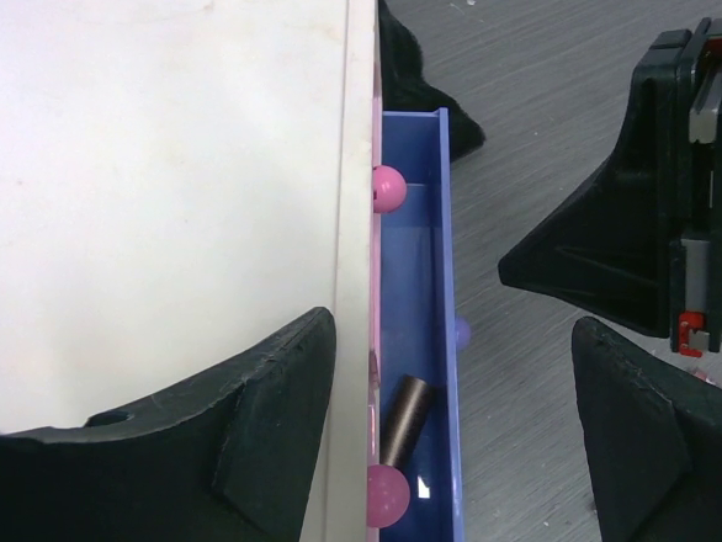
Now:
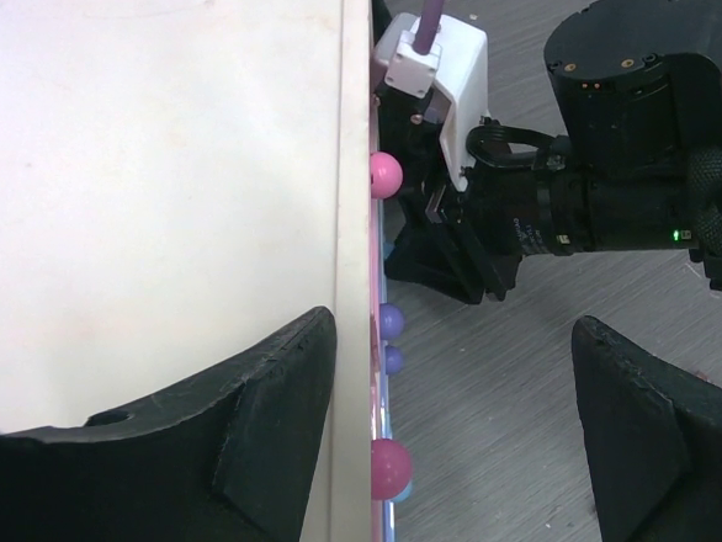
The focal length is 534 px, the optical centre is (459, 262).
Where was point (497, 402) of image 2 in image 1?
[495, 400]
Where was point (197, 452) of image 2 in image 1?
on the gripper
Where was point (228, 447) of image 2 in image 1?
on the gripper
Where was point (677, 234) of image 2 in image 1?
moved
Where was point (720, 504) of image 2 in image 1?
on the gripper
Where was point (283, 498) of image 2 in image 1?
on the gripper
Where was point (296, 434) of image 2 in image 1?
on the gripper
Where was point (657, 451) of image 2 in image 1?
on the gripper
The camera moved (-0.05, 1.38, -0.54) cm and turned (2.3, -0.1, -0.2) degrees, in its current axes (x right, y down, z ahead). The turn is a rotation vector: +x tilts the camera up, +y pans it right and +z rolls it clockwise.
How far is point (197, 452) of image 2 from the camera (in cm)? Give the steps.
Match in image 1: it moves with the camera, so can't triangulate
Estimated depth ≈ 7.1 cm
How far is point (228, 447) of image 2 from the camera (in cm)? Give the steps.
Match in image 1: it moves with the camera, so can't triangulate
Estimated depth ≈ 8.0 cm
